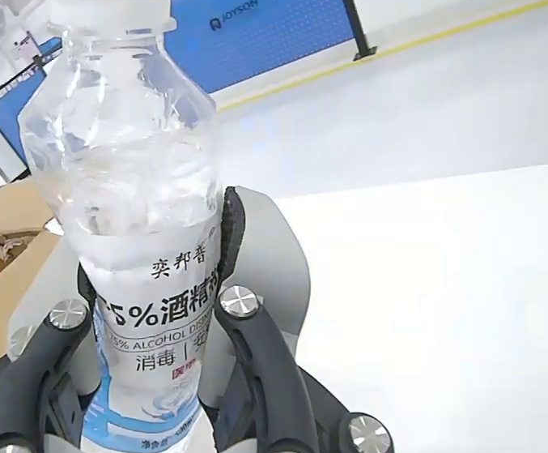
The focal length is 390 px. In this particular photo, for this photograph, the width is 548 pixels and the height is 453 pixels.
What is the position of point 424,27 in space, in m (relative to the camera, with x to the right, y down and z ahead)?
(0.923, -1.229, 2.612)

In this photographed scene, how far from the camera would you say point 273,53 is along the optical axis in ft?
9.602

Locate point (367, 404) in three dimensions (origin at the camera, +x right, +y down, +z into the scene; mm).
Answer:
(61, 123, 293)

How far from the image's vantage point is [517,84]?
181.0 cm

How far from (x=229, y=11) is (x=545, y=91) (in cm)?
203.7

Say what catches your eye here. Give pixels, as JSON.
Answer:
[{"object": "clear bottle", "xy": [124, 151]}]

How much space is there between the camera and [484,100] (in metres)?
1.807

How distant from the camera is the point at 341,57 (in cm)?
285.4

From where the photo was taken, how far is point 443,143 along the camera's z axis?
1676 millimetres

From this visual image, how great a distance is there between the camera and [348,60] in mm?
2851

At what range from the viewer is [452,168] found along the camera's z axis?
1.536 metres

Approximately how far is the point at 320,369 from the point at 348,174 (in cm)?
147.0

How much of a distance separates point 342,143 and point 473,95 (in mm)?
574

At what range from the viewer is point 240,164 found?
2201mm
